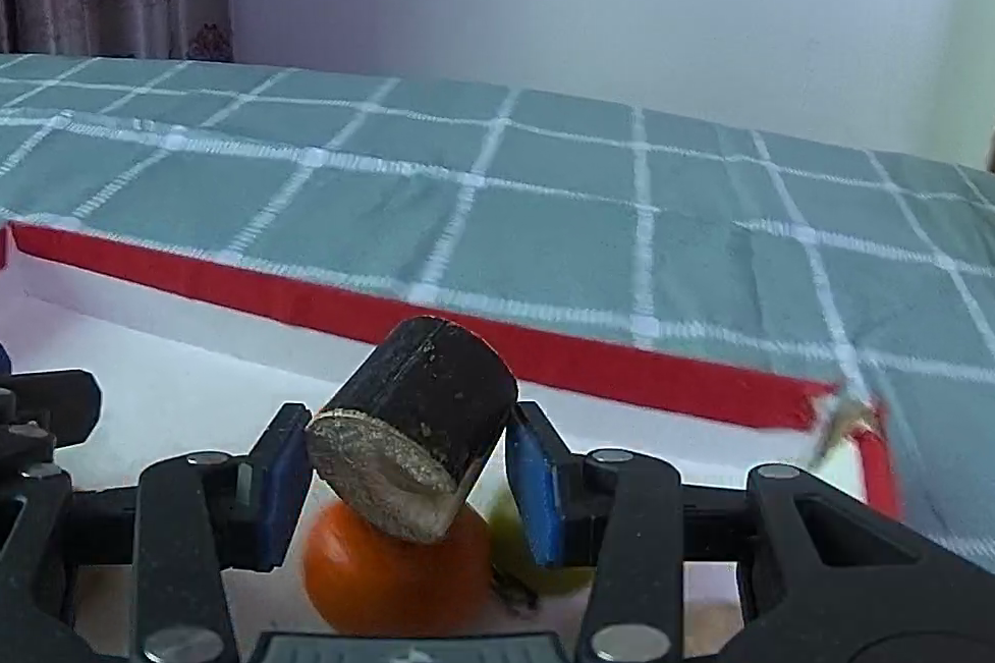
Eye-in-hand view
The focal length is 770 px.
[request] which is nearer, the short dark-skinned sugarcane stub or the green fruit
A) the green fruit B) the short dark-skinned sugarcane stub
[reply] B) the short dark-skinned sugarcane stub
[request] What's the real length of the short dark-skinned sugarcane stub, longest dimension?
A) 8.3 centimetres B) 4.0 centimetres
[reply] B) 4.0 centimetres
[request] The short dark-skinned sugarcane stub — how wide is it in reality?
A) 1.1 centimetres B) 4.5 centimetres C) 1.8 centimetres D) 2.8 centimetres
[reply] D) 2.8 centimetres
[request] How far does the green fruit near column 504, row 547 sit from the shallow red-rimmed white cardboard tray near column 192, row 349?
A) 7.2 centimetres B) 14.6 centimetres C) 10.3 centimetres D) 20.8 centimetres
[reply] B) 14.6 centimetres
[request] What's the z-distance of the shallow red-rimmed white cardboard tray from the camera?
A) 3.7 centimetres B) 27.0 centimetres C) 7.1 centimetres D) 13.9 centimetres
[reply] B) 27.0 centimetres
